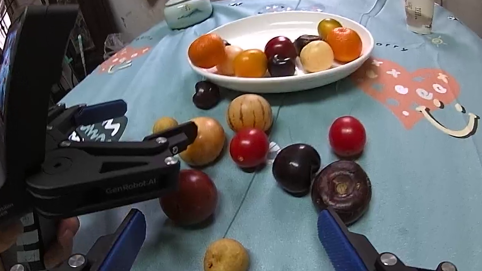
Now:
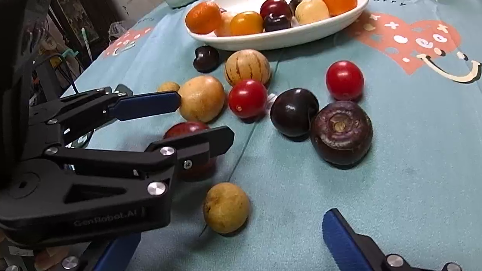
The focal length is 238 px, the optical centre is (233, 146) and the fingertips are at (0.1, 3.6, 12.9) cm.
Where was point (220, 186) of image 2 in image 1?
[222, 243]
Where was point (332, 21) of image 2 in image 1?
[337, 70]
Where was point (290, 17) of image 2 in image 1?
[294, 59]
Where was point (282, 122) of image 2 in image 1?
[284, 176]
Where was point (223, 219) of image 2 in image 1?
out of view
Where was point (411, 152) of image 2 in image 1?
[404, 212]
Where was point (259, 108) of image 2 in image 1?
[260, 159]
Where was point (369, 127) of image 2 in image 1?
[369, 189]
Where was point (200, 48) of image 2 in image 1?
[200, 83]
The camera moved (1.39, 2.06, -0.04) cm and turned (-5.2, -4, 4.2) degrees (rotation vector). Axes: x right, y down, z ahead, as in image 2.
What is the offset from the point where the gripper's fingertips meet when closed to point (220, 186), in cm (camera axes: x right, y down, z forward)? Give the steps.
Match in image 1: (222, 243)
Lens distortion: too large to triangulate
Estimated depth ≈ 13.2 cm
Right of the camera = (x − centre x) × depth / focal length = (220 − 233) × 13.2 / 238 = -0.7 cm
Down from the camera = (y − centre y) × depth / focal length = (186 − 146) × 13.2 / 238 = 2.2 cm
Offset = (right, down, depth) − fingertips = (-0.7, 2.2, 13.2) − (0.1, 3.6, 12.9) = (-0.8, -1.4, 0.3) cm
Between the fingers? maybe
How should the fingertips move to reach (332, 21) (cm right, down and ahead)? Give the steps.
Match in image 1: (337, 70)
Lens distortion: too large to triangulate
Estimated depth ≈ 19.0 cm
Right of the camera ≈ 9.4 cm
Down from the camera ≈ -12.0 cm
Offset = (right, down, depth) − fingertips = (9.4, -12.0, 19.0) − (0.1, 3.6, 12.9) = (9.3, -15.6, 6.1) cm
Between the fingers? no
